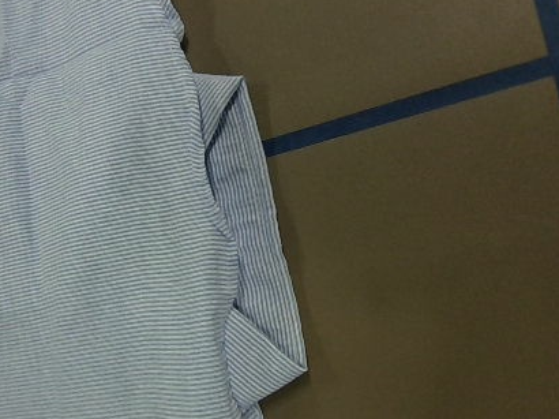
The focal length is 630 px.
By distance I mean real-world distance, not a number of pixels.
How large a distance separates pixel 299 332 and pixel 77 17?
9.54 inches

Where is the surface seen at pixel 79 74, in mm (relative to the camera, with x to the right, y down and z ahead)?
(-126, -85, 392)

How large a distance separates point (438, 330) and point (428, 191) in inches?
2.74

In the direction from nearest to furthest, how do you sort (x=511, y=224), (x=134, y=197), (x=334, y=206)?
(x=511, y=224) → (x=334, y=206) → (x=134, y=197)

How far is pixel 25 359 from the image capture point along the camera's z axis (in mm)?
376

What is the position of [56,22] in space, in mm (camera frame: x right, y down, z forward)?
(-145, -122, 407)

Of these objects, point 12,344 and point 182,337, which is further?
point 12,344

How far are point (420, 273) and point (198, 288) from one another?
4.63 inches

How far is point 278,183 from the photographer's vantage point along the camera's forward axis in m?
0.35

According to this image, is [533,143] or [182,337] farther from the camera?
[182,337]

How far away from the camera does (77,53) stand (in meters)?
0.40

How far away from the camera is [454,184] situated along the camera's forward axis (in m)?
0.32

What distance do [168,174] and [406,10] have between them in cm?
15.5

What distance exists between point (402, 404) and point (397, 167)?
12.0 centimetres

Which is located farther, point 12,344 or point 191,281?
point 12,344

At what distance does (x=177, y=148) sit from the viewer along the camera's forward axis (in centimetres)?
35.5

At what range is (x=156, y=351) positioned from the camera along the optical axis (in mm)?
345

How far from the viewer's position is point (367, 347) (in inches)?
12.81

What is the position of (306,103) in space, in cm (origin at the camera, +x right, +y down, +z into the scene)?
(1.4, -5.8, 34.7)

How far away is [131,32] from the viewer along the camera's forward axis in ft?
1.23

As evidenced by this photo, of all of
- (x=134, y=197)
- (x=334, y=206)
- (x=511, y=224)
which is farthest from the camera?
(x=134, y=197)

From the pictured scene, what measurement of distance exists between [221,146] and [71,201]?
0.331ft

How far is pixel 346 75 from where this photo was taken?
342mm
